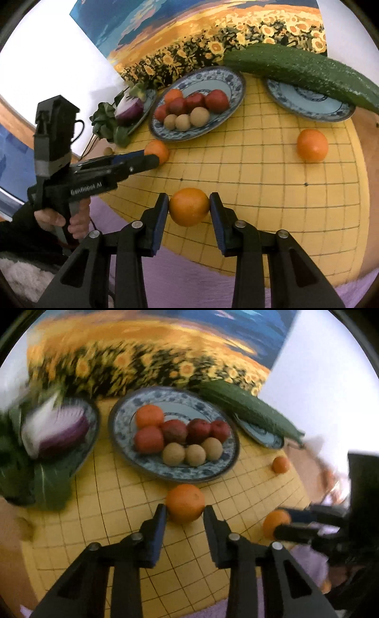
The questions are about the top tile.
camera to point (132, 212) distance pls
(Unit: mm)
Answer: roughly 193 mm
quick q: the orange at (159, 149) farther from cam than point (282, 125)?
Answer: yes
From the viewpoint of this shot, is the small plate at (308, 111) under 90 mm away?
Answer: no
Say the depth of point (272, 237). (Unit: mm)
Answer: roughly 67 mm
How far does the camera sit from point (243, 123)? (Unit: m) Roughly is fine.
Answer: roughly 0.17 m
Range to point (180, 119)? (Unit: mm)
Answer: roughly 194 mm
